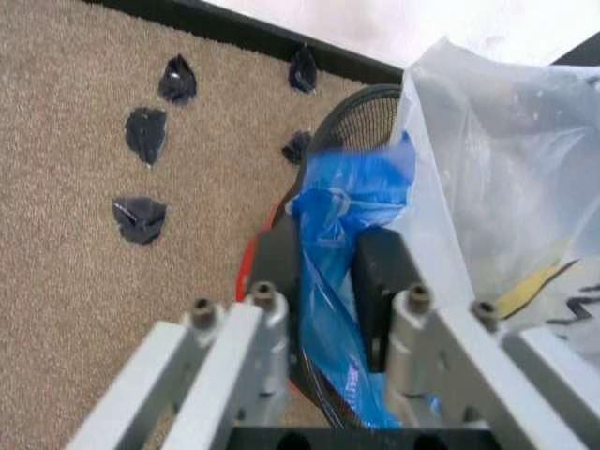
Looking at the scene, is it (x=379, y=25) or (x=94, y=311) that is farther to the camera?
(x=379, y=25)

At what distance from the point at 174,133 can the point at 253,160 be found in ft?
0.38

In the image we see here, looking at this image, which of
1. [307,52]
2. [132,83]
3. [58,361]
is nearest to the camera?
[58,361]

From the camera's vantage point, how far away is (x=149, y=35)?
0.43m

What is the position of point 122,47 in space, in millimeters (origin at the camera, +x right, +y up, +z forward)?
(-242, 186, 417)

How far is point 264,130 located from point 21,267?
13.21 inches

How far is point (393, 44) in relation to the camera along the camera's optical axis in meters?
0.52

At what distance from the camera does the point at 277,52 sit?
1.663 feet

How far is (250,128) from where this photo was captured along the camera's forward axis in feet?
1.58

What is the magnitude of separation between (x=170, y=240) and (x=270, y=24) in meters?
0.28

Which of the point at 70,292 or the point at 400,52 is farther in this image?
the point at 400,52

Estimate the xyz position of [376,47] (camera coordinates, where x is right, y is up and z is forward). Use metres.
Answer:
(0.135, 0.232, 0.523)

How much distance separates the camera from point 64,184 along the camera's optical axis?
0.37 m

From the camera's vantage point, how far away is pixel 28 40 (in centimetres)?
37.3

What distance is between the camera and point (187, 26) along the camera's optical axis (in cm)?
45.0

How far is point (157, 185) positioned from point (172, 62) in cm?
14.2

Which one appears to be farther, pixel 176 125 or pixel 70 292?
pixel 176 125

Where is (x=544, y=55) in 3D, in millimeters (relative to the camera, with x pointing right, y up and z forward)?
(478, 249, 586)

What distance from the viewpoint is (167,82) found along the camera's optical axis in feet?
1.43

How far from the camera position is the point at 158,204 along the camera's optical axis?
0.41 m

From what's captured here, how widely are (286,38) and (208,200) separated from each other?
231 millimetres

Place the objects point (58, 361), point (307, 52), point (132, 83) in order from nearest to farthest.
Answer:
point (58, 361) < point (132, 83) < point (307, 52)

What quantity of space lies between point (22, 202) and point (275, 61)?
1.240ft
